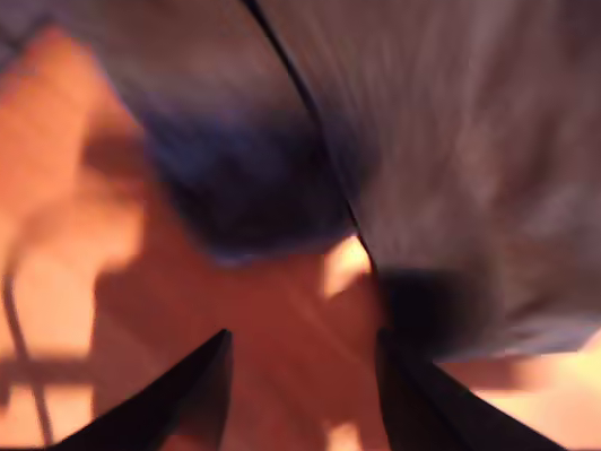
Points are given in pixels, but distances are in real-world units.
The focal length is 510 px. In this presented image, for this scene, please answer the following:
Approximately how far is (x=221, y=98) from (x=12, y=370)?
118mm

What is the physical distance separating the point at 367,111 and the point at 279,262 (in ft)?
0.193

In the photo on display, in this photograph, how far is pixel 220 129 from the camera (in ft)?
0.571

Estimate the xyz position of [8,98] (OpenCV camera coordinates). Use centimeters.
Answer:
(-10.0, -4.3, 17.6)

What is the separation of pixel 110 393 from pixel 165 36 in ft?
0.403

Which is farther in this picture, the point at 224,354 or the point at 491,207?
the point at 491,207

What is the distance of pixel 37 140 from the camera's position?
176 millimetres

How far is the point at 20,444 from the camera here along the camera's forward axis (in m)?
0.175

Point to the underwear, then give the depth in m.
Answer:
[491,133], 0.172 m

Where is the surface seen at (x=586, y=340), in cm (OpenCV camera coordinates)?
(9.4, 3.8, 17.1)

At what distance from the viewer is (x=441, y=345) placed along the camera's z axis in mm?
172

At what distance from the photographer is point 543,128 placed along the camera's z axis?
17.1 cm

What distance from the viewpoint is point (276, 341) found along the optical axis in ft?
0.572

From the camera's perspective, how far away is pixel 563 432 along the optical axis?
0.562 ft

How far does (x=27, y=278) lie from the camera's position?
0.177 metres
